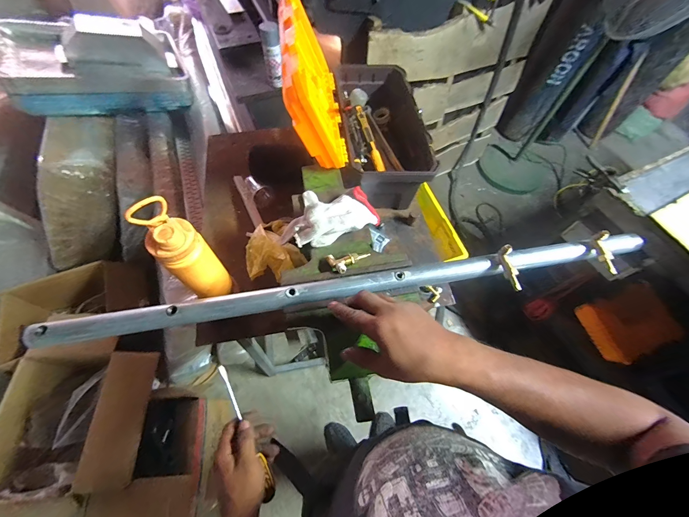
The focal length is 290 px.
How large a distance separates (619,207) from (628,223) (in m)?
0.063

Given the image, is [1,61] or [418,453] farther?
[1,61]

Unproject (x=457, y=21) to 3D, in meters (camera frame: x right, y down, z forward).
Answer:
(0.439, -0.922, 1.144)

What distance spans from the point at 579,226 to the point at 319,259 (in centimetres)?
106.3

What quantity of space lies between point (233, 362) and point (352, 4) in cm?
140.7

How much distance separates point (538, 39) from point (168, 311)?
7.590ft

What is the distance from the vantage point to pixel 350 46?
1136 mm

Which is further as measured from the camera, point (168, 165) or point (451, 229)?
point (451, 229)

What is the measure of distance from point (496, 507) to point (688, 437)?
0.230 meters

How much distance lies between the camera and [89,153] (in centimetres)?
102.6

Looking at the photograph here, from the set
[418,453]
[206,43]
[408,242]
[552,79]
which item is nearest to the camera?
[418,453]

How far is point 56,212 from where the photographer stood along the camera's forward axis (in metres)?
1.084

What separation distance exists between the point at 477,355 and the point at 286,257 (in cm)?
42.0

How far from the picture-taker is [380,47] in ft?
3.571

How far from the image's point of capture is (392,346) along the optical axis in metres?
0.309

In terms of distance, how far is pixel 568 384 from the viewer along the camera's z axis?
0.321 metres

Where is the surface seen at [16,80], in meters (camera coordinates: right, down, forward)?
(-1.058, -0.573, 0.948)

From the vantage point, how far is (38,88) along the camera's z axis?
38.84 inches

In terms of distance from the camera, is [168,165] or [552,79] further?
[552,79]

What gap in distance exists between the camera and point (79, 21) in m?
1.045

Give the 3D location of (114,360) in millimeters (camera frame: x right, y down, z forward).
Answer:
(-703, 311, 899)

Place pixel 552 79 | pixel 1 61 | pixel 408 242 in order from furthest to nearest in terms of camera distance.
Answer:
pixel 552 79 > pixel 1 61 > pixel 408 242

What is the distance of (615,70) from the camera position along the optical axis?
5.217 ft
